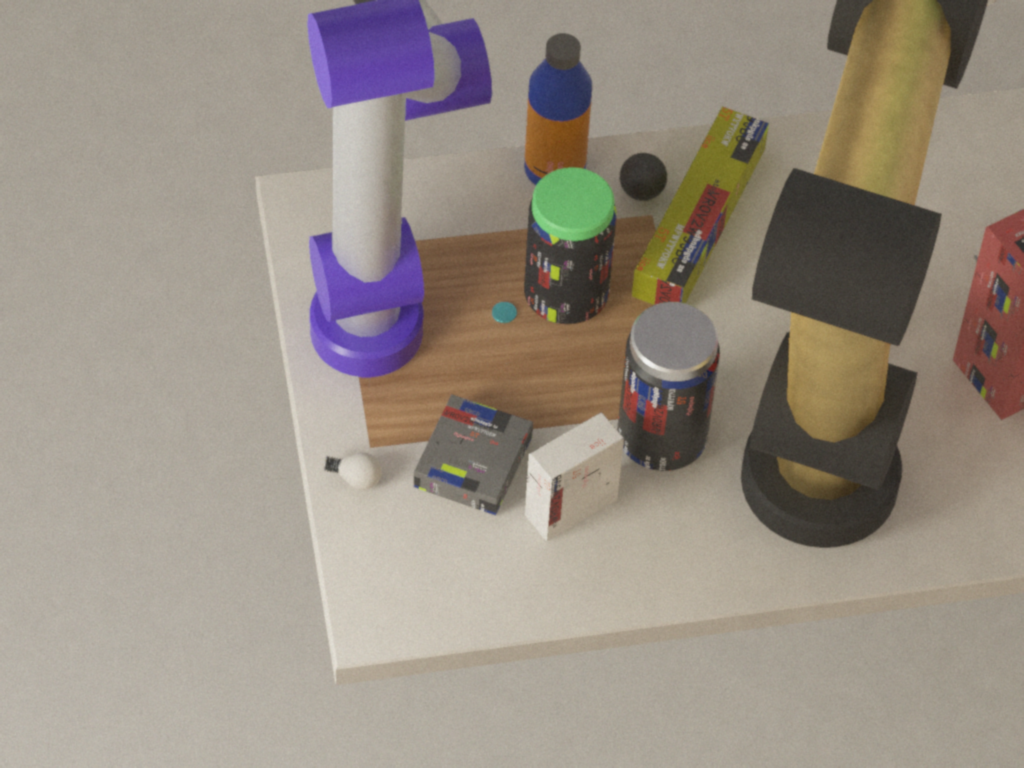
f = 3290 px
Q1. How far does the bottle at (558, 110) lie from the point of view of this shot in metres?
A1. 2.82 meters

Q2. Judging from the image, how far is the bottle at (558, 110) from the box at (573, 476) in metres?
A2. 0.35 meters

Q3. If you measured straight from the spot at pixel (1004, 375) to the coin at (504, 312) with a ruler, what would you get in metres?
A3. 0.43 meters

Q4. Range to the spot at pixel (896, 510) in metres?
A4. 2.74 meters

